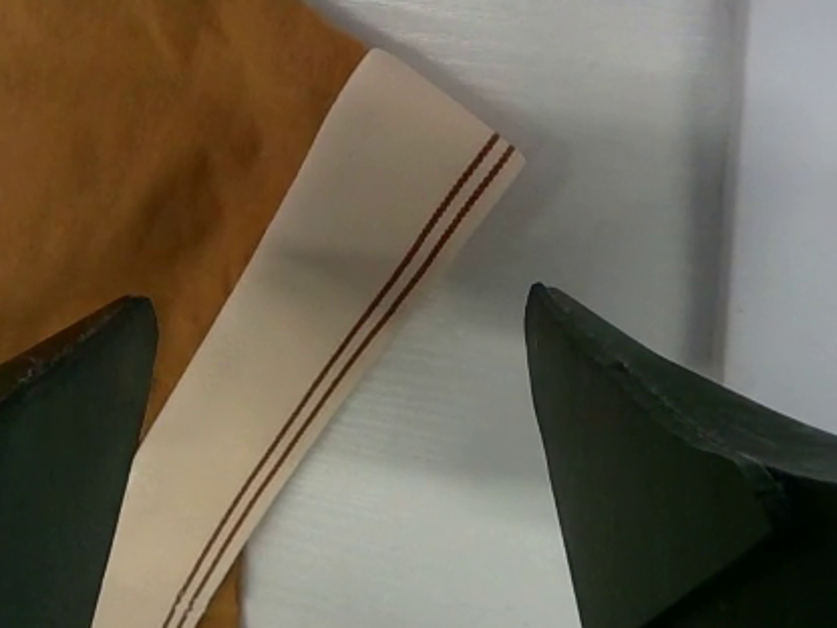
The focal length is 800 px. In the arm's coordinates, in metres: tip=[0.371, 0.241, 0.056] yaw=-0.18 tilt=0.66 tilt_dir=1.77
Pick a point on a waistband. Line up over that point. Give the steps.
Waistband: at (363, 242)
Spot straight below the gripper: (369, 271)
Error right in the image ~ -0.001 m
Error up in the image ~ 0.006 m
Image right, in the arm's axes = (cos(yaw), sin(yaw)) = (cos(-0.18), sin(-0.18)) = (0.984, -0.179)
Image up, in the arm's axes = (-sin(yaw), cos(yaw)) = (0.179, 0.984)
Move = error right * image right + error up * image up = -0.001 * (0.984, -0.179) + 0.006 * (0.179, 0.984) = (0.000, 0.006) m
Target = tip + move = (0.371, 0.241) + (0.000, 0.006) = (0.371, 0.247) m
Length of the move = sqrt(0.000**2 + 0.006**2) = 0.006 m
Lined up to begin with (within 0.02 m)? 0.006 < 0.02, so yes
